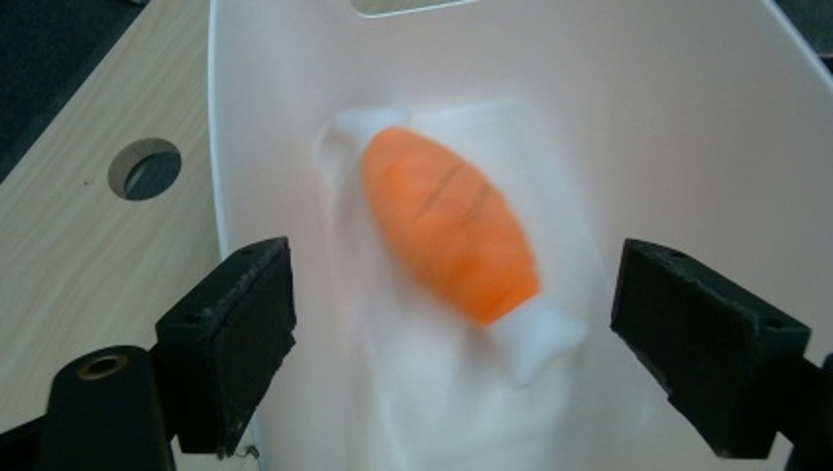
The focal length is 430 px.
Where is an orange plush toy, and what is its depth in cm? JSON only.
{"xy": [448, 228], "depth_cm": 22.6}
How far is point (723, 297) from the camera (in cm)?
7.1
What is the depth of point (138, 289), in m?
0.259
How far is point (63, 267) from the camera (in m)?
0.263
